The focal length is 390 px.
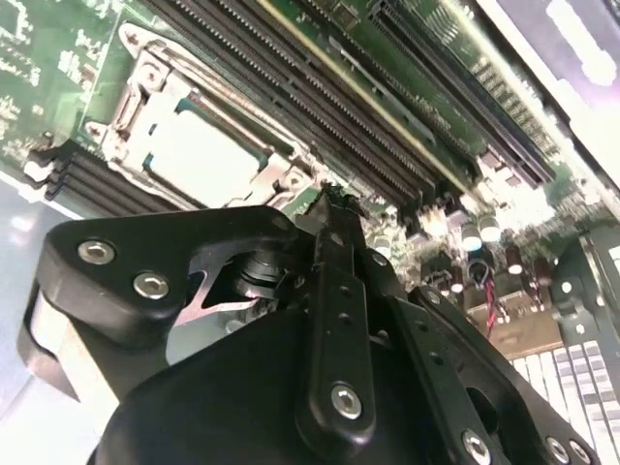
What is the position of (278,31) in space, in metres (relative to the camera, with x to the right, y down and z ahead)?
(-0.010, -0.066, 0.126)

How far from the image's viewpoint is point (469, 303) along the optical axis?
19.8 centimetres

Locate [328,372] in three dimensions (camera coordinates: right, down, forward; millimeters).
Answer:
(4, 24, 65)

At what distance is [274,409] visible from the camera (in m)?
0.062

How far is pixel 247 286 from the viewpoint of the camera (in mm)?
109

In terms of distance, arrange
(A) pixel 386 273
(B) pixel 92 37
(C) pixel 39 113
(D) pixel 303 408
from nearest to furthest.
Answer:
(D) pixel 303 408 → (A) pixel 386 273 → (B) pixel 92 37 → (C) pixel 39 113

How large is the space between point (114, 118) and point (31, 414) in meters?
0.135

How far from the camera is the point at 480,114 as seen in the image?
0.415ft

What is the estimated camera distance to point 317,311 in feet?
0.263

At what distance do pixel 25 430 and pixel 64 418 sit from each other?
0.014 metres

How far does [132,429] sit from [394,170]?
0.132 meters

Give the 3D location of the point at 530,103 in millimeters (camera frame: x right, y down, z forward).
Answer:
(36, -21, 61)

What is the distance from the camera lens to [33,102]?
172mm

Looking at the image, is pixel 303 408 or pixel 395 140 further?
pixel 395 140

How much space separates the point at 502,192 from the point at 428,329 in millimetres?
94

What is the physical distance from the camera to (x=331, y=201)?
141 millimetres

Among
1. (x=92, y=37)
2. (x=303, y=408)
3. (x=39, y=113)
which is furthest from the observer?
(x=39, y=113)

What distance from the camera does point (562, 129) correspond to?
6.5 centimetres

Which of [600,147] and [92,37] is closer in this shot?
[600,147]

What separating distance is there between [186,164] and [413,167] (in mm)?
97

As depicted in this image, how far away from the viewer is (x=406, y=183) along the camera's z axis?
161mm

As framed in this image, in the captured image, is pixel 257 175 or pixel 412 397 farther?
pixel 257 175

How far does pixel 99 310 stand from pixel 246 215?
51mm
